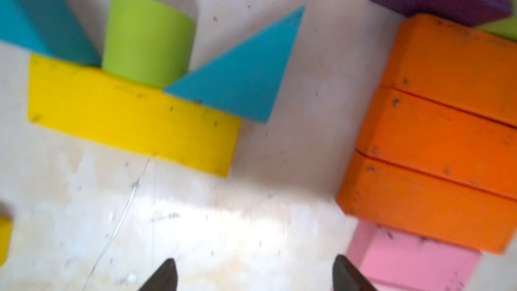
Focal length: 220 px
Edge to edge, how wide is the yellow block at (86, 103)?
[A] 1cm
[B] 3cm
-> [B]
Hey, how wide's the pink bar at (403, 260)?
[A] 1cm
[B] 6cm
[C] 3cm
-> [C]
wondering how long the yellow block at (86, 103) is
[A] 32cm
[B] 9cm
[C] 21cm
[D] 14cm
-> [B]
How far apart are the yellow block at (86, 103) and the pink bar at (403, 260) in real space, point to point?
[A] 17cm
[B] 68cm
[C] 34cm
[D] 8cm
-> [A]
